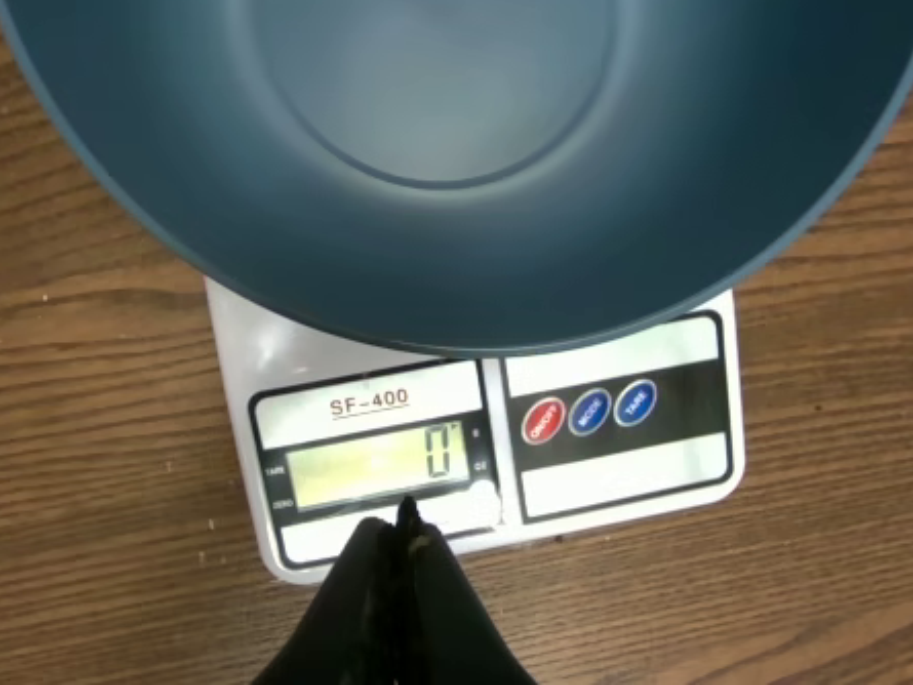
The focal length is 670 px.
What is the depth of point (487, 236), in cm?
16.9
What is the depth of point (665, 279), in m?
0.13
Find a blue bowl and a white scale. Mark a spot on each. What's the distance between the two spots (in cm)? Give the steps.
Blue bowl: pixel (474, 148), depth ≈ 18.0 cm
White scale: pixel (575, 439), depth ≈ 20.1 cm
Gap in the image plane ≈ 8.9 cm
Depth gap = 20.1 − 18.0 = 2.1 cm
Total distance = √(gap in the image plane² + depth gap²) = √(8.9² + 2.1²) = 9.1 cm
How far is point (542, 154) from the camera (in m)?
0.18
